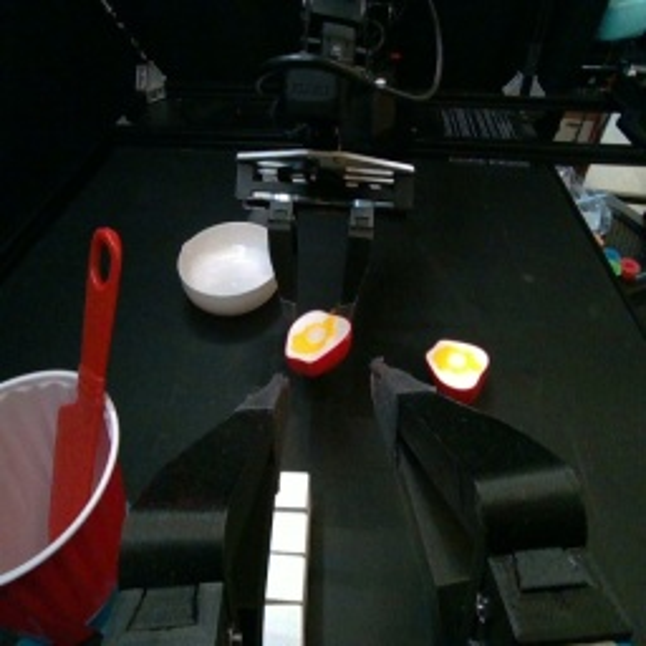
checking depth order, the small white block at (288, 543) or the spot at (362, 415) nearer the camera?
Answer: The small white block at (288, 543).
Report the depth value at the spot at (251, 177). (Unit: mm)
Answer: 312 millimetres.
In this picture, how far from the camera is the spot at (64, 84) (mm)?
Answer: 636 millimetres.
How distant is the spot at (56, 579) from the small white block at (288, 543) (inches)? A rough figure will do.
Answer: 5 inches.
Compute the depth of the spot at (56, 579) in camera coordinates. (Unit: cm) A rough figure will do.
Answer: 20 centimetres.
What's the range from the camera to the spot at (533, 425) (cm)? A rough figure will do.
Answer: 35 centimetres.
